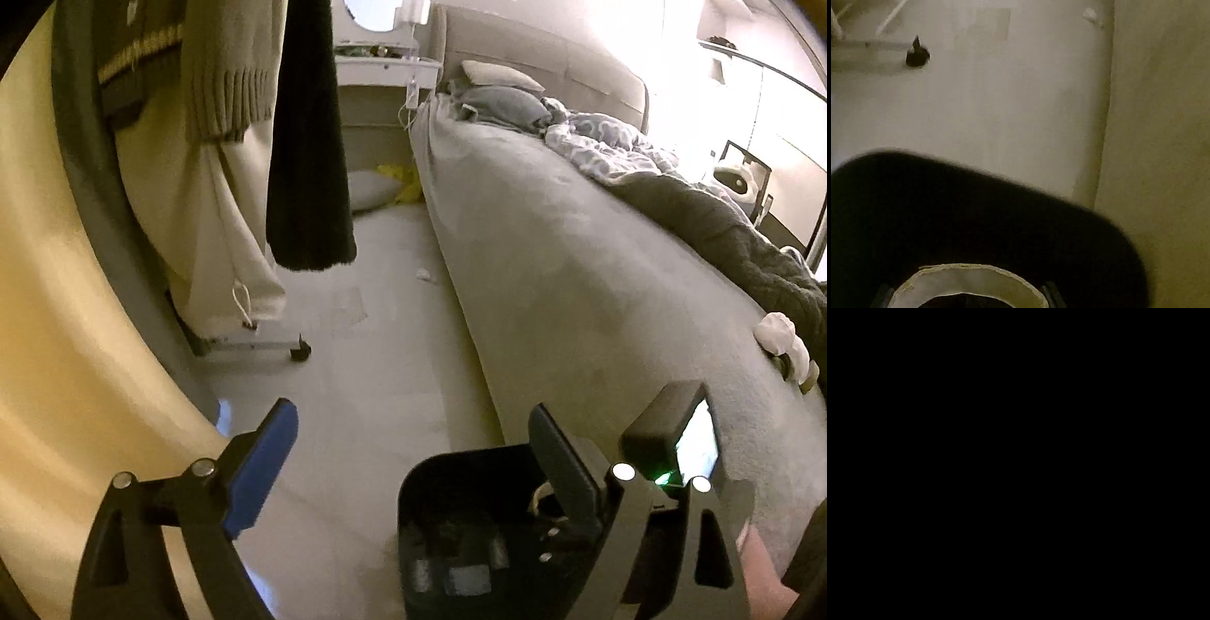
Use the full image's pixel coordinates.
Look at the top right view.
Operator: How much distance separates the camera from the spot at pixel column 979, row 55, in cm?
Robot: 64.8
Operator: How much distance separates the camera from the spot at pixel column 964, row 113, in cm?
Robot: 56.4
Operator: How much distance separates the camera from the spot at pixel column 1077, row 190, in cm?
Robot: 49.6
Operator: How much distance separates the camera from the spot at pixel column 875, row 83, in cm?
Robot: 59.5
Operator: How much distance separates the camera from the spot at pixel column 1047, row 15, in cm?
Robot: 74.7
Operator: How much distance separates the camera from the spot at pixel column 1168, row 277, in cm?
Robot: 15.2
